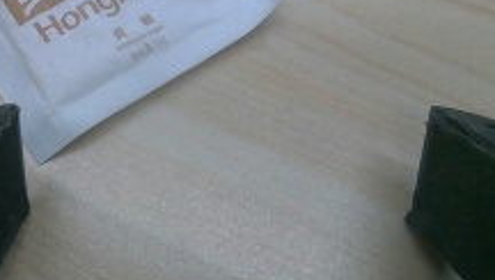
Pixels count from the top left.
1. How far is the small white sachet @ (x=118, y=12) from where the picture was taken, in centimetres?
11.4 centimetres
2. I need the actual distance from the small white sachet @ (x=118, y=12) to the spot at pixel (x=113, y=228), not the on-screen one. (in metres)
0.050 metres
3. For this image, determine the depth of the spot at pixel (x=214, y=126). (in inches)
4.5 inches
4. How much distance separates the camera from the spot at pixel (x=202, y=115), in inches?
4.6 inches
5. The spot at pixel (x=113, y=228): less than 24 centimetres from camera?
yes
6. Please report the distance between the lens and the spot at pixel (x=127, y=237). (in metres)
0.102 metres
